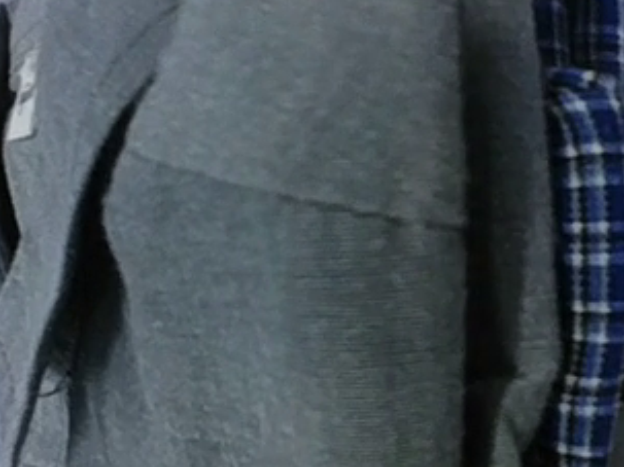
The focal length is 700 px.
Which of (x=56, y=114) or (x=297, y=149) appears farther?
(x=56, y=114)

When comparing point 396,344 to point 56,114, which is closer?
point 396,344

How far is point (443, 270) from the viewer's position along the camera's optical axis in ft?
0.213

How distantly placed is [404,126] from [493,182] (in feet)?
0.048

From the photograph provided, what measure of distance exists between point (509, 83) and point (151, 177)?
0.045m

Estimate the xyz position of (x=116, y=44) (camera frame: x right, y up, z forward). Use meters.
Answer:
(-0.029, 0.027, 0.097)

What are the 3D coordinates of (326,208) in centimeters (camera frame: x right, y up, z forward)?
(0.1, 0.2, 6.6)

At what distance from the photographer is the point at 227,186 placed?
75 mm

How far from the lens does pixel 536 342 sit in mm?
72

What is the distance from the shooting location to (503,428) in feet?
0.234

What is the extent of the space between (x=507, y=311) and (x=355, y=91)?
0.094 feet

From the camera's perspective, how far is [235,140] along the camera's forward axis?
73mm

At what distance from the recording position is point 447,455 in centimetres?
6.8

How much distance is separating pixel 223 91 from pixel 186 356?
0.035 m

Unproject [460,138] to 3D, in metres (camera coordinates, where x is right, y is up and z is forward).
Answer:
(0.014, 0.009, 0.063)

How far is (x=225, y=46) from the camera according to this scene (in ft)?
0.243

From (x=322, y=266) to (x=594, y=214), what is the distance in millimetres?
31

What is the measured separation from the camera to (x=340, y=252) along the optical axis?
0.217 feet

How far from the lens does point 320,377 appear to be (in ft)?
0.227
